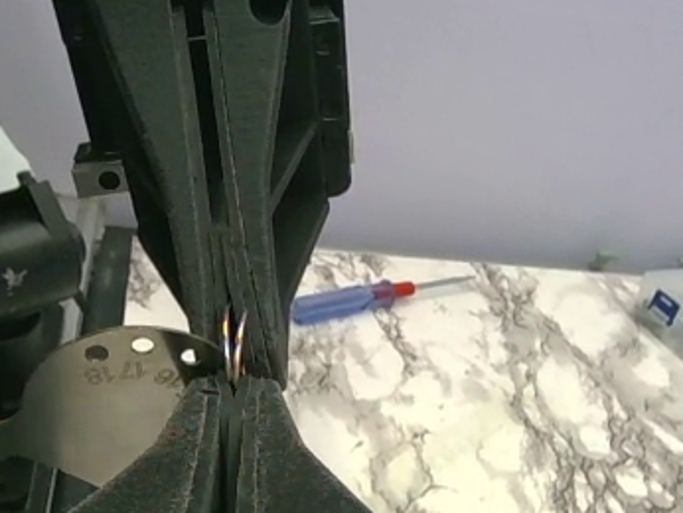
**Compute the depth of the surface at (476, 504) in camera coordinates. Answer in a sentence.**
The surface at (476, 504) sits about 50.2 cm away.

**Which is nearer to the camera, would you say: the surface at (557, 109) or the surface at (135, 263)? Answer in a sentence.**
The surface at (135, 263) sits closer.

**closest to cam between the surface at (222, 277) and the surface at (6, 243)? Tell me briefly.**
The surface at (222, 277), by the look of it.

